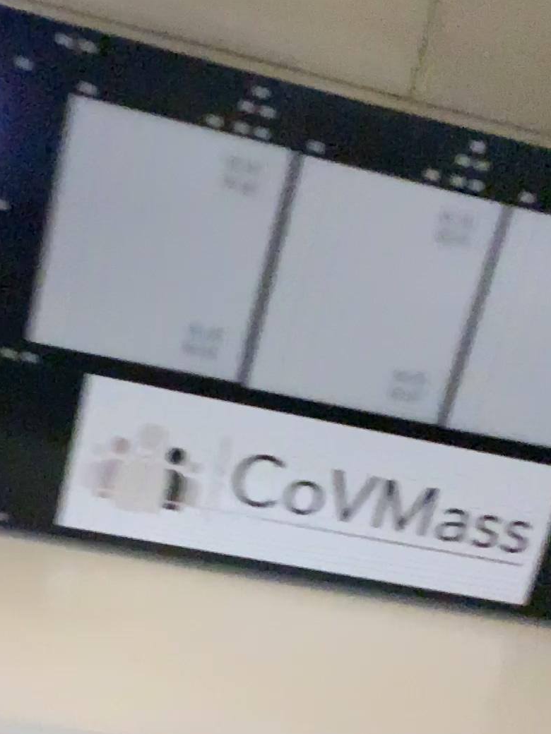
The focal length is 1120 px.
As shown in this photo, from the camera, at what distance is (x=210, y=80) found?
1.08 meters

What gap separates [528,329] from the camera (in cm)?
120

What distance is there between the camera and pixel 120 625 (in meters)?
1.03

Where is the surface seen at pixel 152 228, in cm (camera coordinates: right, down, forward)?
(-12, -14, 112)

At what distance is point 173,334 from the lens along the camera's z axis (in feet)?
3.76

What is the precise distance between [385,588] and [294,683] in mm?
278

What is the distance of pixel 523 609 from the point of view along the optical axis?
1.32 metres

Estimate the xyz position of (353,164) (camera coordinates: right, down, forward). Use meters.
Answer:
(0.08, -0.20, 1.13)

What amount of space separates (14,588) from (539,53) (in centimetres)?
138

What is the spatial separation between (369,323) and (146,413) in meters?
0.25

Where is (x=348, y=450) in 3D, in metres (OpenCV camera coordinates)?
(0.08, 0.09, 1.20)

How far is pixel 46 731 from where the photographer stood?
0.86 meters

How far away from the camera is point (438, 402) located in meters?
1.21

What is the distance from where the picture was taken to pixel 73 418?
1.14 m

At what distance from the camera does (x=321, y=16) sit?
1908mm
